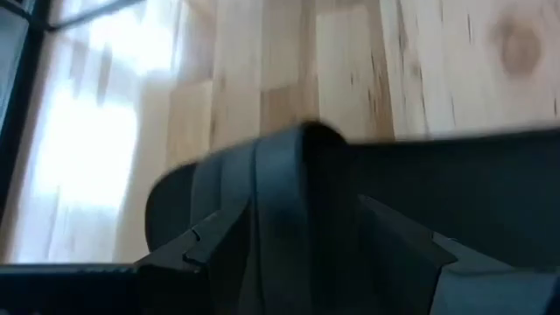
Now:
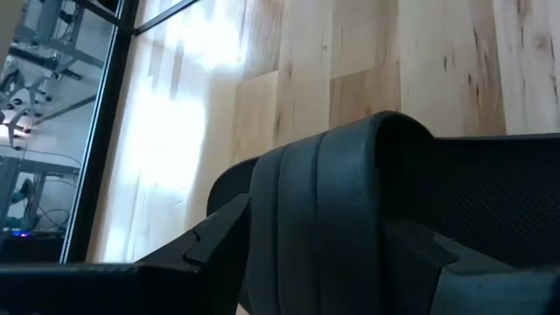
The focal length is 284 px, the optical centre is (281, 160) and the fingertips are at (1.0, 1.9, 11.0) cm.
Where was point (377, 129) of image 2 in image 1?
[303, 136]
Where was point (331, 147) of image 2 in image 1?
[267, 152]
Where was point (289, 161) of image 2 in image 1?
[229, 165]
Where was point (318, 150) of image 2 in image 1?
[254, 155]
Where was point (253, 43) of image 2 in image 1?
[186, 52]
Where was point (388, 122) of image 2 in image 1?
[310, 131]
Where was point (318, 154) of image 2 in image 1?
[256, 158]
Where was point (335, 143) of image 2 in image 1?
[270, 148]
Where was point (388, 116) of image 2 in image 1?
[311, 125]
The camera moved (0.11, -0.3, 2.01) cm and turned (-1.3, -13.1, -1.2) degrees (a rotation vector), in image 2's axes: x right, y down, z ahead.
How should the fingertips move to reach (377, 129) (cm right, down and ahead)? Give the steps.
Same point in image 1: (303, 136)
Lens distortion: small, but the shift is too small to rely on once the turn is undone
Estimated depth: about 9.6 cm
Right of the camera = (x - centre x) * depth / focal length = (377 - 281) * 9.6 / 284 = 3.2 cm
Down from the camera = (y - centre y) * depth / focal length = (129 - 160) * 9.6 / 284 = -1.0 cm
Offset = (right, down, depth) - fingertips = (3.2, -1.0, 9.6) - (1.0, 1.9, 11.0) = (2.2, -2.9, -1.4) cm
Is that point where the fingertips would close? no
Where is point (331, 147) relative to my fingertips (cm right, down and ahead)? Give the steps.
Same point in image 1: (267, 152)
Lens distortion: small
With the camera's turn undone = (267, 152) rotated by (1.3, 13.1, 1.2) degrees = (333, 146)
Shift in x = 333 - 331 = 2 px, too small to triangulate
Estimated depth: about 10.0 cm
Right of the camera = (x - centre x) * depth / focal length = (331 - 281) * 10.0 / 284 = 1.8 cm
Down from the camera = (y - centre y) * depth / focal length = (147 - 160) * 10.0 / 284 = -0.5 cm
Offset = (right, down, depth) - fingertips = (1.8, -0.5, 10.0) - (1.0, 1.9, 11.0) = (0.8, -2.4, -1.0) cm
Is that point where the fingertips would close? no
